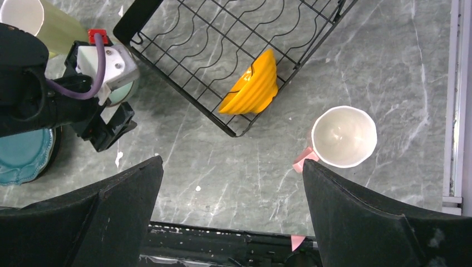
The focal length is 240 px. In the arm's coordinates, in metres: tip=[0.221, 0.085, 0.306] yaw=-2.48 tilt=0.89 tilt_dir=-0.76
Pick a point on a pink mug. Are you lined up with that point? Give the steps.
Pink mug: at (343, 133)
Going straight down, the gripper lands at: (266, 143)
Error right in the picture ~ 0.125 m
Error up in the picture ~ 0.018 m
Picture right, in the arm's axes = (cos(yaw), sin(yaw)) = (cos(-2.48), sin(-2.48)) = (-0.789, -0.614)
Picture up, in the arm's axes = (-sin(yaw), cos(yaw)) = (0.614, -0.789)
Move = error right * picture right + error up * picture up = 0.125 * (-0.789, -0.614) + 0.018 * (0.614, -0.789) = (-0.088, -0.091) m
Goal = tip + move = (0.221, 0.085) + (-0.088, -0.091) = (0.133, -0.006) m
Length of the move = sqrt((-0.088)**2 + (-0.091)**2) = 0.127 m
Lined up (within 0.02 m)? 0.127 >= 0.02, so no
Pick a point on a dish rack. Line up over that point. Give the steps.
Dish rack: at (198, 39)
Going straight down, the gripper lands at: (266, 143)
Error right in the picture ~ -0.129 m
Error up in the picture ~ 0.199 m
Picture right, in the arm's axes = (cos(yaw), sin(yaw)) = (cos(-2.48), sin(-2.48)) = (-0.789, -0.614)
Picture up, in the arm's axes = (-sin(yaw), cos(yaw)) = (0.614, -0.789)
Move = error right * picture right + error up * picture up = -0.129 * (-0.789, -0.614) + 0.199 * (0.614, -0.789) = (0.224, -0.078) m
Goal = tip + move = (0.221, 0.085) + (0.224, -0.078) = (0.445, 0.007) m
Length of the move = sqrt(0.224**2 + (-0.078)**2) = 0.237 m
Lined up to begin with (within 0.02 m)? 0.237 >= 0.02, so no
